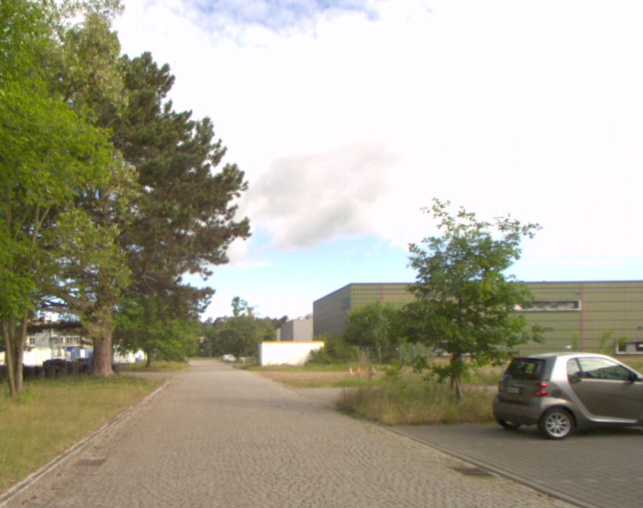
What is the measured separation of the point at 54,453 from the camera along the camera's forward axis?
6.64m

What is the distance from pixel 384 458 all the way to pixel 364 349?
4218 cm

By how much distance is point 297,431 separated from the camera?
1072cm

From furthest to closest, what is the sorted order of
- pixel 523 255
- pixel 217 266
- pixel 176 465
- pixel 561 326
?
pixel 561 326
pixel 217 266
pixel 523 255
pixel 176 465

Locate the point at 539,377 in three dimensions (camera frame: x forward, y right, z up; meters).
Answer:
(10.09, 3.81, -2.32)

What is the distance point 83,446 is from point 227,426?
3.76 metres

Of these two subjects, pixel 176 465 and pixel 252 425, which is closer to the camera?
pixel 176 465

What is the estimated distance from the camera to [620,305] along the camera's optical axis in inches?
2925

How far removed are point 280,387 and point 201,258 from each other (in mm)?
8473

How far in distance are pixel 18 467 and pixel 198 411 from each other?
840 centimetres

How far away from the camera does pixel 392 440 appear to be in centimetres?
1041

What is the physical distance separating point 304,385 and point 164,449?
17813 mm

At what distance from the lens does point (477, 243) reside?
14.4 m

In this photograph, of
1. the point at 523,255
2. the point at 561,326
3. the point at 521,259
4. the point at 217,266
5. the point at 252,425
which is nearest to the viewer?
the point at 252,425

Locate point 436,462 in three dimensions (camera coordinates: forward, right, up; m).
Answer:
(8.44, 1.84, -3.43)

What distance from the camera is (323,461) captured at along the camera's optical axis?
7.67 meters

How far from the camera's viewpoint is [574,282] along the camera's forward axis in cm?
7349

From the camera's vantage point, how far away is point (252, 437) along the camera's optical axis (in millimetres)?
9699

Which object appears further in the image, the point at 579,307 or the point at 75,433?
the point at 579,307

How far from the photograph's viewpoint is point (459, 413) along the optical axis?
12.1 metres

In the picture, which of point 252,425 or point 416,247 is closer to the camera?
point 252,425

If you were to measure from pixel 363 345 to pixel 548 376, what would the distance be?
4510 cm

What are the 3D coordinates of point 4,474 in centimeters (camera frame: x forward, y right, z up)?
(519, -391, -266)
